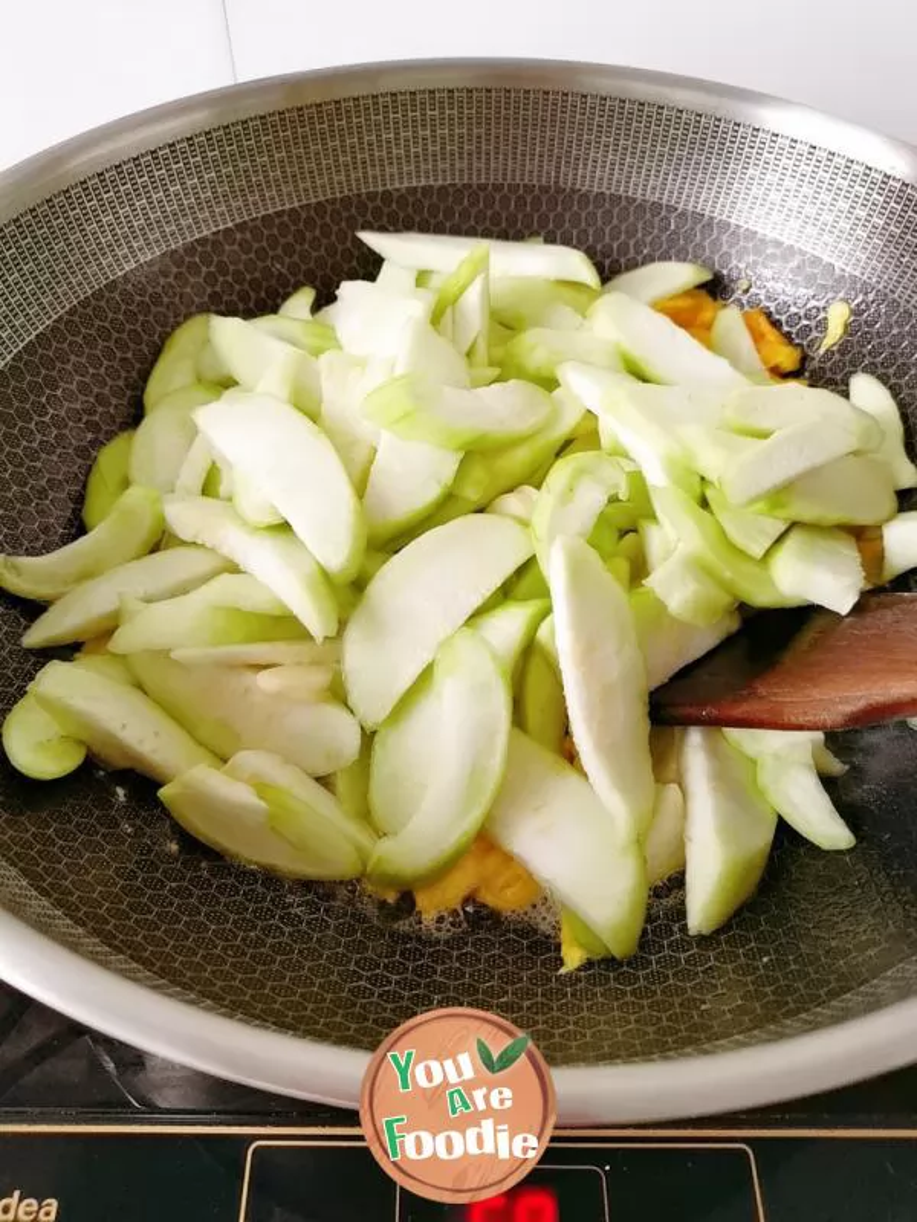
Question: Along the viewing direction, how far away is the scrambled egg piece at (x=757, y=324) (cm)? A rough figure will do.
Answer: 58 centimetres

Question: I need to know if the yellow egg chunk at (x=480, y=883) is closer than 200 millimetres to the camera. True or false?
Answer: false

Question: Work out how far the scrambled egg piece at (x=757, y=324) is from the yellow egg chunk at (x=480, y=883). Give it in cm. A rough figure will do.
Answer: 23 centimetres

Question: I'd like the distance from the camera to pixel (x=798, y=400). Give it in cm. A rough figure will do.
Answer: 50 centimetres

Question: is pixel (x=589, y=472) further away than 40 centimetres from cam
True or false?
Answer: true

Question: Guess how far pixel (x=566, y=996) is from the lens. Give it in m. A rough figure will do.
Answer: 0.45 metres

